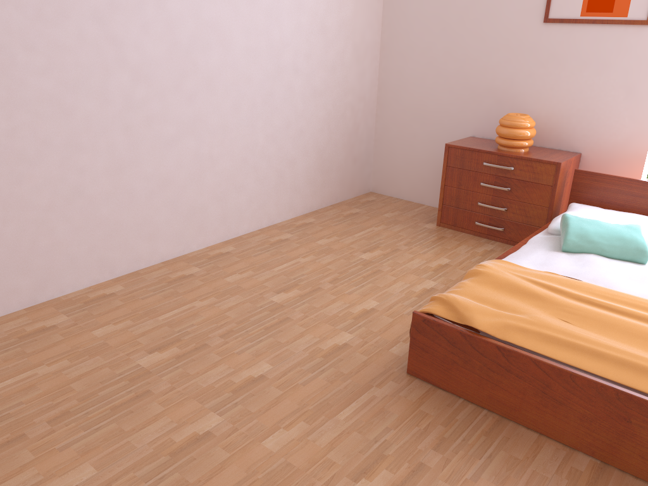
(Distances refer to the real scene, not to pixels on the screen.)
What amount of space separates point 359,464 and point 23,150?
2066 millimetres

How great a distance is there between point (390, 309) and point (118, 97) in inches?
70.8

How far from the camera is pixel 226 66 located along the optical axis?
11.2 ft

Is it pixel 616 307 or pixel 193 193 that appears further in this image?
pixel 193 193

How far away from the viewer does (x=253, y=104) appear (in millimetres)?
3674

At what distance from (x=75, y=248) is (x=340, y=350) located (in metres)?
1.51

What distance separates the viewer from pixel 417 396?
2.25m

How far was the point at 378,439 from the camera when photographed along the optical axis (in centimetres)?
201

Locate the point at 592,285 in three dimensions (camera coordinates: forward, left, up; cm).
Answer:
(248, -119, -19)

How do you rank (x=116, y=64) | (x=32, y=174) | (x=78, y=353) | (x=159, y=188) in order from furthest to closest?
(x=159, y=188)
(x=116, y=64)
(x=32, y=174)
(x=78, y=353)

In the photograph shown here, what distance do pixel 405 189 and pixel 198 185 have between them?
197cm

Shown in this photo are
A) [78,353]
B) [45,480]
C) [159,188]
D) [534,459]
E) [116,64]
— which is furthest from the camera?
[159,188]

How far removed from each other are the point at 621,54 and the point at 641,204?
947 millimetres

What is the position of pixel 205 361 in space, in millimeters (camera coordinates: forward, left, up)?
(2441, 516, -513)

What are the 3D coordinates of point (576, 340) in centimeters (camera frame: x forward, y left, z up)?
(205, -92, -36)

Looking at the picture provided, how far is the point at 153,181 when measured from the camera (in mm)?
3227

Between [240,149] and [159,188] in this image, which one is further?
[240,149]

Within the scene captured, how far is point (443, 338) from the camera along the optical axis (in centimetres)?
223

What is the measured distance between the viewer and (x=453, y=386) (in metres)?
2.26

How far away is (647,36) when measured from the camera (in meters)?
3.40

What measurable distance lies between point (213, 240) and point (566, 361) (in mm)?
2387

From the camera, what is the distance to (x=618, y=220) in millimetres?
3209

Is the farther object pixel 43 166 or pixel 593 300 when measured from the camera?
pixel 43 166
